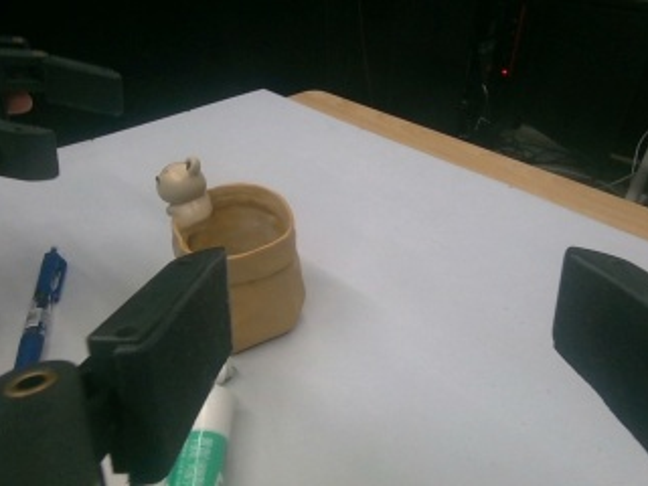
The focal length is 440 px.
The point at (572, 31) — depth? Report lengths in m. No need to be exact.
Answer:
1.63
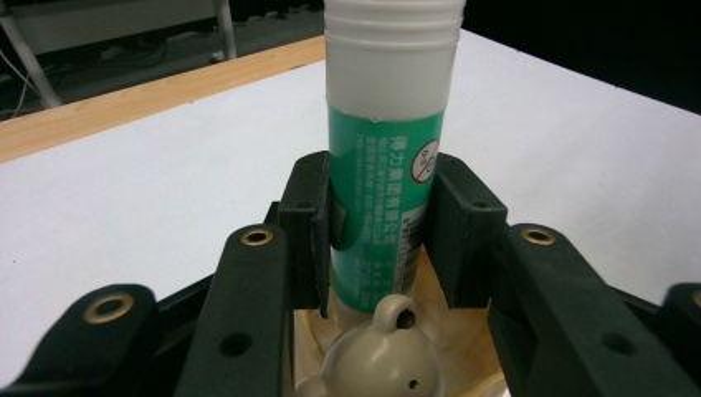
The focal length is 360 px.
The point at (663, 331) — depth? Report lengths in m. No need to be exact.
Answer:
0.06
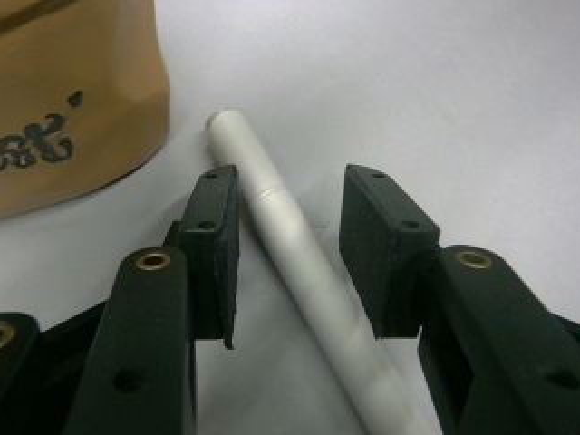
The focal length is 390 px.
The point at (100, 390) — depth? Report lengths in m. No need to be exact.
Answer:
0.04
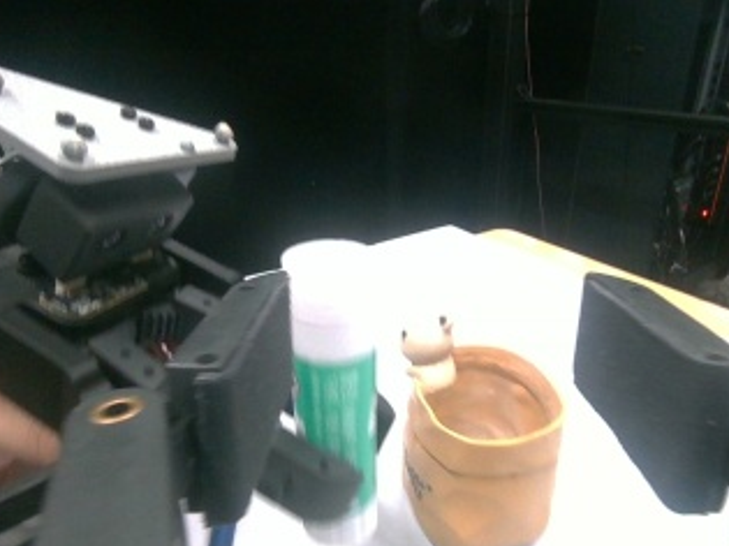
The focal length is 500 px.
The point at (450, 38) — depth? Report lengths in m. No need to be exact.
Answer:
1.33
